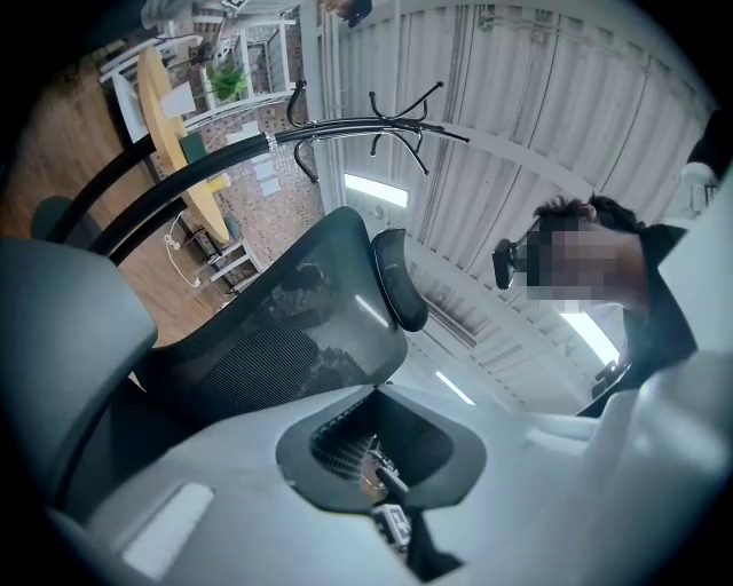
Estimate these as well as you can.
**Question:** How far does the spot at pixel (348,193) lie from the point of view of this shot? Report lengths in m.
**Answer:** Estimated at 2.84m.

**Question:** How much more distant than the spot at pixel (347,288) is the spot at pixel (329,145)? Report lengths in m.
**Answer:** Around 1.80m deeper.

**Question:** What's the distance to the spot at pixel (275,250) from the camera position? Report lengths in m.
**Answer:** Roughly 2.89m from the viewpoint.

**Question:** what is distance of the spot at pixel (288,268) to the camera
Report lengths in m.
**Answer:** 0.27m.

